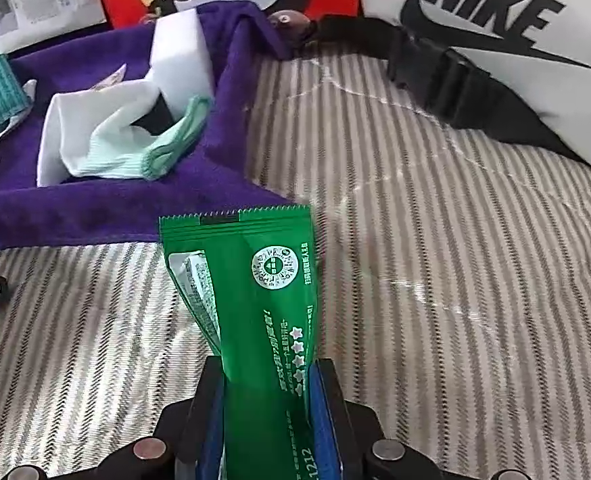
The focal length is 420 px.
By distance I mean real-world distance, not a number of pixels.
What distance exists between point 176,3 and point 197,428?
0.337 m

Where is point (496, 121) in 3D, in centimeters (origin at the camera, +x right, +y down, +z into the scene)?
(12.8, -7.6, 23.6)

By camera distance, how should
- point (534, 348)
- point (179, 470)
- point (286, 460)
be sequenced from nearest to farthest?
point (179, 470) → point (286, 460) → point (534, 348)

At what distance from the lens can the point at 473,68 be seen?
8.75 inches

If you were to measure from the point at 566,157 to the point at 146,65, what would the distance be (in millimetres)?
328

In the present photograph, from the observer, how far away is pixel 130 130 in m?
0.219

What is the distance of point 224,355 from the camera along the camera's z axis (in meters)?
0.116

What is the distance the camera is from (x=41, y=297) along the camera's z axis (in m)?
0.186

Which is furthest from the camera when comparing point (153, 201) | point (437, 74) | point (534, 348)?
point (437, 74)

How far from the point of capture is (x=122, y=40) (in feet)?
1.024

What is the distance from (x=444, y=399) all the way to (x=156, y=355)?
0.119 m

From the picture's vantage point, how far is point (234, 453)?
101mm

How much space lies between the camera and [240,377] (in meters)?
0.113

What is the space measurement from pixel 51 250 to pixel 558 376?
26.2 centimetres

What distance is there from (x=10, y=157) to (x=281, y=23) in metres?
0.244

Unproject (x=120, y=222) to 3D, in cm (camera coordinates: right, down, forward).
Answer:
(-8.5, -0.9, 19.0)

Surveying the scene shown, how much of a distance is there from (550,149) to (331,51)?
0.188 metres

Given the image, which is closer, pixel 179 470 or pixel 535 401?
pixel 179 470

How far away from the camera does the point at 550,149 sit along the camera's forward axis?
9.18 inches

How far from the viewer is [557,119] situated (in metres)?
0.218

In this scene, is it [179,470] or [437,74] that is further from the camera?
[437,74]

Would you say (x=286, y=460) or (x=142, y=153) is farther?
(x=142, y=153)

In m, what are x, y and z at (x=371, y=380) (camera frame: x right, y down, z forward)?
(0.030, 0.054, 0.153)
